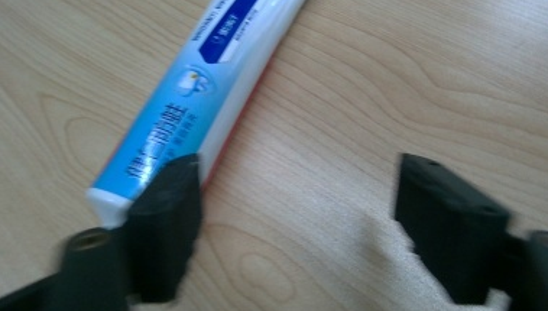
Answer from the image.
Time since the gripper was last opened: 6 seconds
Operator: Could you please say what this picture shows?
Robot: The picture shows a blue and white tube with printed lettering lying on a light wood-grain surface, with the two black jaws of a gripper in the foreground.
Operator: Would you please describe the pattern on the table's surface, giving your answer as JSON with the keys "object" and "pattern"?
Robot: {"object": "table surface", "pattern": "wood grain"}
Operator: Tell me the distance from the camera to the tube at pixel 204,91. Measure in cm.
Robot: ~12.7 cm.
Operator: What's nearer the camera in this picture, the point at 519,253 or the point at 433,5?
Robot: The point at 519,253.
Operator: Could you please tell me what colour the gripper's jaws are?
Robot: The gripper's jaws are black.
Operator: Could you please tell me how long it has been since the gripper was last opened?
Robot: It has been 6 seconds since the gripper was last opened.
